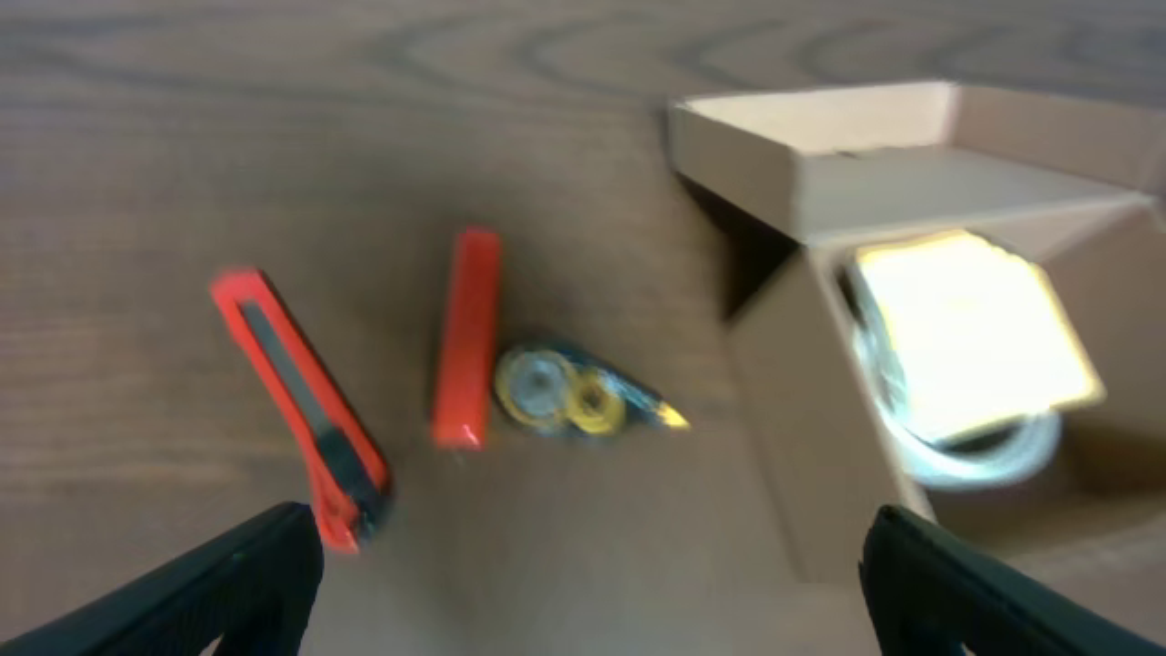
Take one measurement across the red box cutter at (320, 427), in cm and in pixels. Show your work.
Real span: about 14.2 cm
Edge pixels: (250, 270), (369, 534)
Apparent span = sqrt((369 - 250)^2 + (534 - 270)^2) = 290 px
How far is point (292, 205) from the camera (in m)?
0.320
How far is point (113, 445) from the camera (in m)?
0.263
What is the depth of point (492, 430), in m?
0.292
